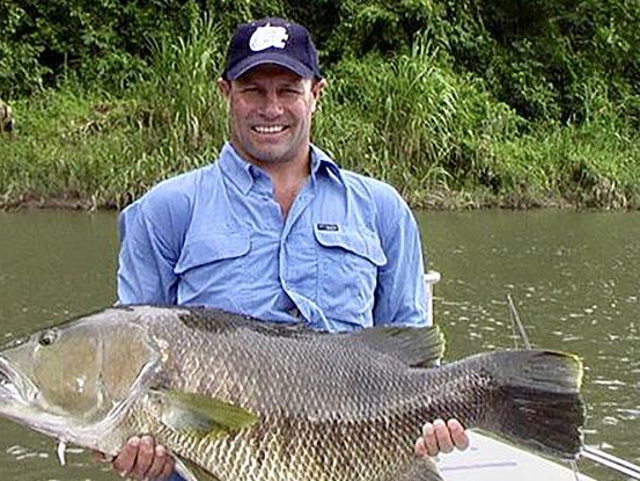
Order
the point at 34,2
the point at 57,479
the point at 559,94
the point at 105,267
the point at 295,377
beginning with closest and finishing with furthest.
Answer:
the point at 295,377 < the point at 57,479 < the point at 105,267 < the point at 34,2 < the point at 559,94

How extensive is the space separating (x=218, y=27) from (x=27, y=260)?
10.6 meters

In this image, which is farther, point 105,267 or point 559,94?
point 559,94

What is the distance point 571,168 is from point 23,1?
39.1ft

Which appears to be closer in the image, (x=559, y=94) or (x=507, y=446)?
(x=507, y=446)

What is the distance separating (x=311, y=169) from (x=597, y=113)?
82.9ft

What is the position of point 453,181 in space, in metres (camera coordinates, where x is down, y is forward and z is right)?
(-1.16, 21.13, 2.61)

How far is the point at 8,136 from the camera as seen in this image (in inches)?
728

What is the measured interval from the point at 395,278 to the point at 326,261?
0.24 metres

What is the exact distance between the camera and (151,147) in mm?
18383

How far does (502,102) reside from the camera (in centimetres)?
2612

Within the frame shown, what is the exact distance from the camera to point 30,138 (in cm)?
1832

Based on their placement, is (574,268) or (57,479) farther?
(574,268)

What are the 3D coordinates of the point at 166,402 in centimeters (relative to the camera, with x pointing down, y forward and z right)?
(35, 229, -33)

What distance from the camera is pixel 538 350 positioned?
256 centimetres

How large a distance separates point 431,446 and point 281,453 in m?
0.38

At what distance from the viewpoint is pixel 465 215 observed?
19.8 metres

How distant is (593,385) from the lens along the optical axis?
8940 millimetres

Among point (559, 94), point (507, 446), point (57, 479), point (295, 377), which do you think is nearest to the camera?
point (295, 377)

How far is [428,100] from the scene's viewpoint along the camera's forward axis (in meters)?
21.1

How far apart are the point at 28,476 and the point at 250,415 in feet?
14.8

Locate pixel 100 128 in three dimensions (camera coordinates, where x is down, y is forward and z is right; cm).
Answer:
(-202, 1905, -395)

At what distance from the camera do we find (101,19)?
72.2ft
